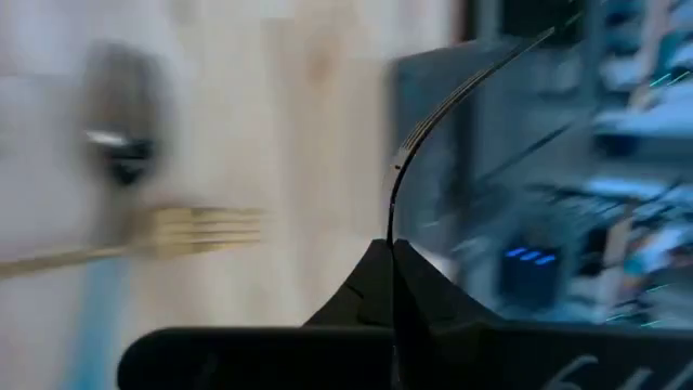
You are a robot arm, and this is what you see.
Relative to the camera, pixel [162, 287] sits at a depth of 19.7 cm.
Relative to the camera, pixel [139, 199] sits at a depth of 18.0 cm.
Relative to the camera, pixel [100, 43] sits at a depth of 15.7 cm.
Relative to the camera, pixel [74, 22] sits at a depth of 14.9 cm.
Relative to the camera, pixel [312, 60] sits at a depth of 24.7 cm.
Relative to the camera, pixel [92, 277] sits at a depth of 17.1 cm.
